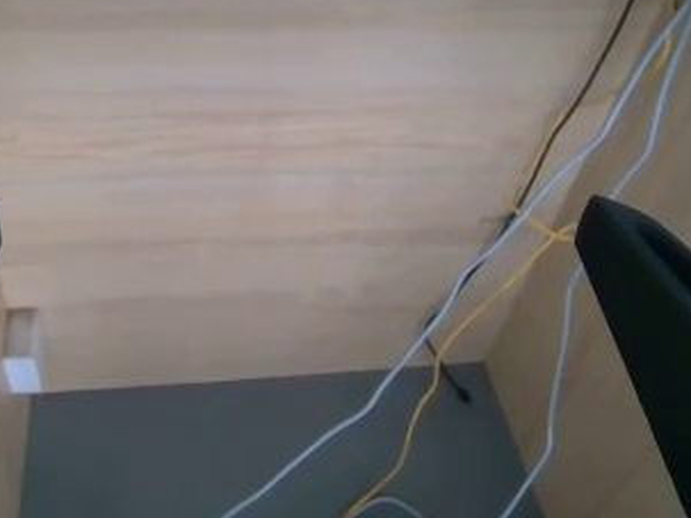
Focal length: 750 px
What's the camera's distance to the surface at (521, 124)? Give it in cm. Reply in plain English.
That's 88.9 cm.

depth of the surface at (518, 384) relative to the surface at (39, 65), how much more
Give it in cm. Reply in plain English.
The surface at (518, 384) sits 46.5 cm further back.

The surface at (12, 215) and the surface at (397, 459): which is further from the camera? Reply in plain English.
The surface at (397, 459), it's more distant.

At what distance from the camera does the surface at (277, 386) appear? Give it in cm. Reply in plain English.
114.0 cm, roughly.

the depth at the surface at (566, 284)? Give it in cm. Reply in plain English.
Its depth is about 101.0 cm.

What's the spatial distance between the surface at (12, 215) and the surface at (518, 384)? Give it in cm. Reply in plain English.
Close to 74.5 cm.

